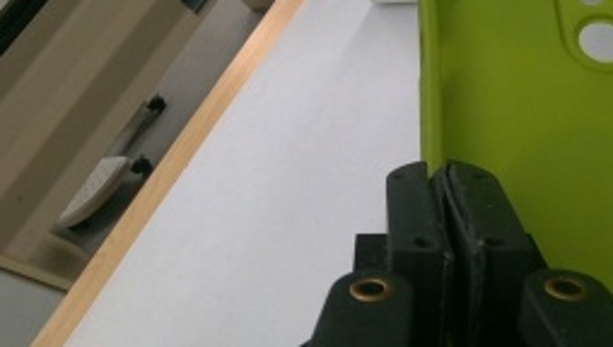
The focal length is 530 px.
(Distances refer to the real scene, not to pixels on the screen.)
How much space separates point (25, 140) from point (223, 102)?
40.58 inches

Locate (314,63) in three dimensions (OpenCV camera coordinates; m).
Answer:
(0.008, -0.085, 0.411)

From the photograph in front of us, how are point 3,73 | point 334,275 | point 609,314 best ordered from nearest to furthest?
point 609,314 < point 334,275 < point 3,73

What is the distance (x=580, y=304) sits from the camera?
0.195 ft

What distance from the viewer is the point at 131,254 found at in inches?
17.38

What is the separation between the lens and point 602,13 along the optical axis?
0.388ft

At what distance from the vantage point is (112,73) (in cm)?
144.1

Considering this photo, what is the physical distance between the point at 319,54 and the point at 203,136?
15.3 cm

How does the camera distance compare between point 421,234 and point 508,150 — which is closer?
point 421,234

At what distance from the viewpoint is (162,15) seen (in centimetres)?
147.2

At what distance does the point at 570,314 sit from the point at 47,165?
4.921ft

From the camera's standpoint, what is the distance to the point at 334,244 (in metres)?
0.295

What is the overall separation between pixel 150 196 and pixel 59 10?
1.020 meters

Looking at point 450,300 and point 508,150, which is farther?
point 508,150

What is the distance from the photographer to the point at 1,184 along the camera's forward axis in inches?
53.34

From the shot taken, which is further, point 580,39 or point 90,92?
point 90,92

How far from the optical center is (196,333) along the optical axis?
33.5 cm

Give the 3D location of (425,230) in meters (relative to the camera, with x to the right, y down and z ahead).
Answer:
(0.018, 0.009, 0.077)

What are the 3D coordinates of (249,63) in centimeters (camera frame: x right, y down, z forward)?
(-5.4, -10.8, 52.8)

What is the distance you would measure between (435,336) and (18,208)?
1.492 m

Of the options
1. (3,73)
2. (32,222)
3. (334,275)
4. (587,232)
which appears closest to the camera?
(587,232)

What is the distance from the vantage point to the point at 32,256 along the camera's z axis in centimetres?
142.7

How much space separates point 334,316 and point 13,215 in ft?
4.924
